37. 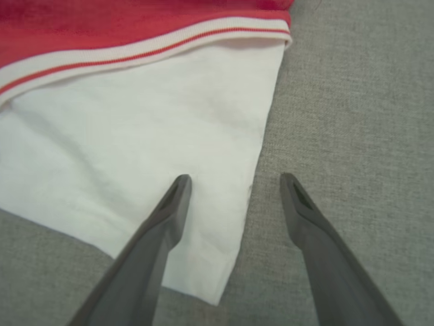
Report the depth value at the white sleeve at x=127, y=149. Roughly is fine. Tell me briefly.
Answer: 11 cm.
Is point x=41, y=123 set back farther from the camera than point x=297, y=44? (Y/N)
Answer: N
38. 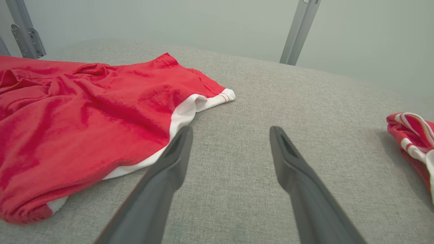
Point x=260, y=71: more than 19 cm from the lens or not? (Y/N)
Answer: Y
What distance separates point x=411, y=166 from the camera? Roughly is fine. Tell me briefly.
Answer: 21 cm.
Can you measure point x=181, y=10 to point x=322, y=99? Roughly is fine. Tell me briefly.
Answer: Estimated: 54 cm.
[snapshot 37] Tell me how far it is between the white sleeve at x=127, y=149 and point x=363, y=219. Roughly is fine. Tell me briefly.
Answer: 11 cm
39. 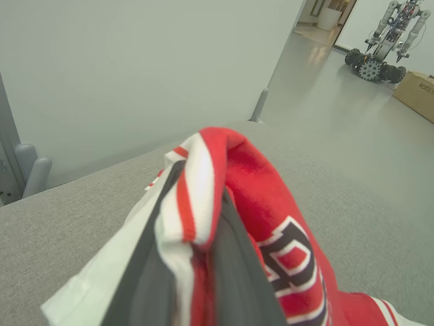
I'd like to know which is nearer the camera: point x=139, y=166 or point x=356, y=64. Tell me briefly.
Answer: Point x=139, y=166.
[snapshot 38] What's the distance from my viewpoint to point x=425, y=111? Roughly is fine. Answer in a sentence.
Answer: Point x=425, y=111 sits about 31 cm away.
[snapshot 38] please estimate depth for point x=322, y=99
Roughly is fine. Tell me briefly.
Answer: Around 29 cm.
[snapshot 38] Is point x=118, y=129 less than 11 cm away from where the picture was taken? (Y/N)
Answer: N
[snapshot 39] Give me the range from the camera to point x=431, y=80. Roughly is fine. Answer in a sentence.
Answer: Its depth is about 202 cm.
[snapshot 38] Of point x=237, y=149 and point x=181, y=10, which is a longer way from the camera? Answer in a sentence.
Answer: Point x=181, y=10 is the more distant one.
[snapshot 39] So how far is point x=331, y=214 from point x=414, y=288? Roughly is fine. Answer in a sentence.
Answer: I get 12 cm.
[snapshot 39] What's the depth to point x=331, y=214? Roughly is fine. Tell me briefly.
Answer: 35 cm or so.
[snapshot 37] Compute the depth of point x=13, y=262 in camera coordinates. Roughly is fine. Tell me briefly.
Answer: 10 cm, roughly.
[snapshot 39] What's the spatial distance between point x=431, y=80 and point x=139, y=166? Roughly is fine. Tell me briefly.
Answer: Close to 260 cm.
